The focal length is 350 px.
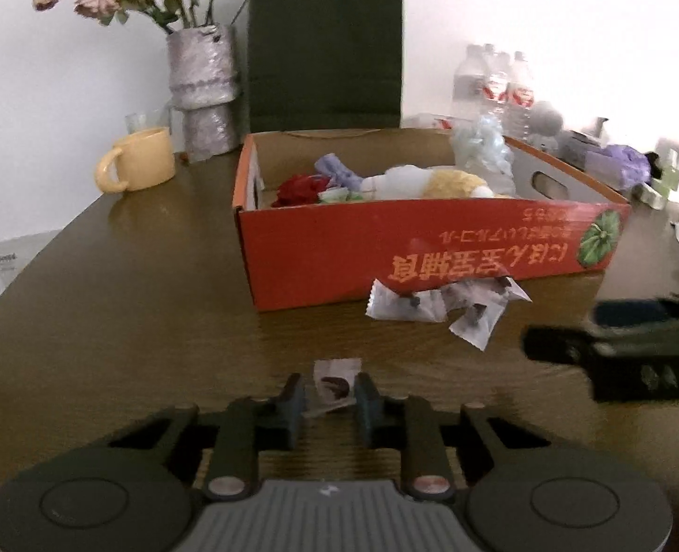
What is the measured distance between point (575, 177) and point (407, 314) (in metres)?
0.262

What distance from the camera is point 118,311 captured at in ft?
0.740

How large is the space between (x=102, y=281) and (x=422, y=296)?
0.869ft

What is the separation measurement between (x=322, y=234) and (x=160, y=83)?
64.8 cm

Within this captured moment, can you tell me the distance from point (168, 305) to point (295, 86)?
0.439m

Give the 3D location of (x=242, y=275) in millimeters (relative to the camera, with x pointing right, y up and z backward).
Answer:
(-74, 1, -262)

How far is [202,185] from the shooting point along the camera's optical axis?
0.443 metres

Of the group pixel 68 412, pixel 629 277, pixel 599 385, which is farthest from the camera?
pixel 629 277

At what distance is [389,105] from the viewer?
541 millimetres

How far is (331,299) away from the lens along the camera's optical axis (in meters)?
0.225

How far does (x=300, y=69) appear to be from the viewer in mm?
499

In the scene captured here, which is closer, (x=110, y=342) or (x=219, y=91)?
(x=110, y=342)

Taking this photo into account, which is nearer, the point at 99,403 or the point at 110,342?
the point at 99,403

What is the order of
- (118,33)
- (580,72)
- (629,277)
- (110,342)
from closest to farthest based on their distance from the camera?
(110,342)
(629,277)
(118,33)
(580,72)

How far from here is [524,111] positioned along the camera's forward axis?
0.599 metres

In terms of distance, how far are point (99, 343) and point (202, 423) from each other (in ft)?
0.554

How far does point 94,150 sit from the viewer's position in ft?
2.085

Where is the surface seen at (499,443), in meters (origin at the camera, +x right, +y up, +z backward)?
(0.038, -0.039, -0.069)

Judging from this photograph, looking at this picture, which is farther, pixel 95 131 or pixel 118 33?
pixel 95 131

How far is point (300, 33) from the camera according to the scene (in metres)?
0.468

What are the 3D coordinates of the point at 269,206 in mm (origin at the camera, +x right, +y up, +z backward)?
(-74, 74, -362)

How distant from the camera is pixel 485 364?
7.34 inches

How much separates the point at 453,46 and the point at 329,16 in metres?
0.277
